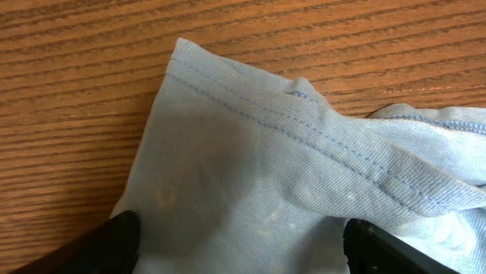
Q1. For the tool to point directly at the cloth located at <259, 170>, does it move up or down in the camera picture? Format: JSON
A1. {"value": "up"}

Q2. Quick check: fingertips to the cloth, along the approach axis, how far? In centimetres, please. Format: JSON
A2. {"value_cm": 0.8}

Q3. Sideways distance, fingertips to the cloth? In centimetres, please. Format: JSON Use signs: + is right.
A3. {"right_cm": 0.7}

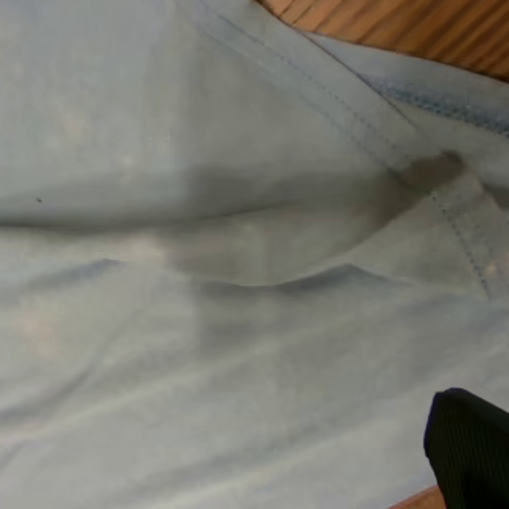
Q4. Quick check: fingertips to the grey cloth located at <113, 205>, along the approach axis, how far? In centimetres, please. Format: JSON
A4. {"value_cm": 11.4}

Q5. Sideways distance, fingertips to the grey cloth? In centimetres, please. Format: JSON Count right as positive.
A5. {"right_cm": -3.4}

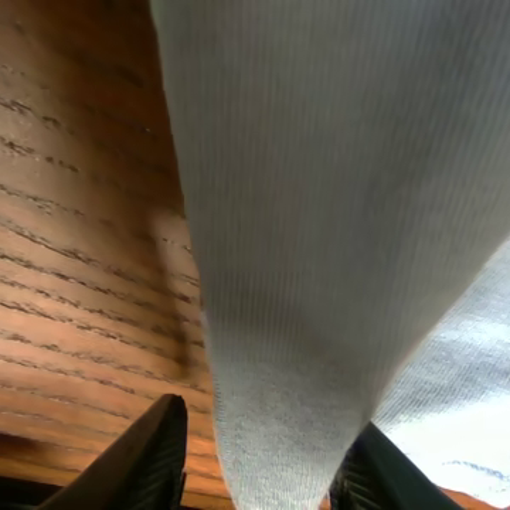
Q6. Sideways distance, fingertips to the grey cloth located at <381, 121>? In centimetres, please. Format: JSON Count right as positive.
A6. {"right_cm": 1.8}

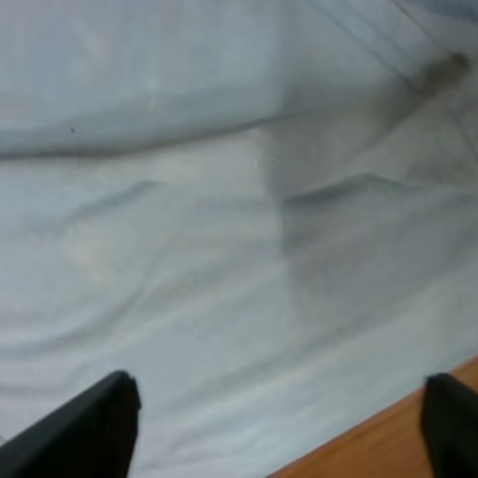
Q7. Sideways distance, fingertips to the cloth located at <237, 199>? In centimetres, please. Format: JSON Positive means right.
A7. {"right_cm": -1.9}

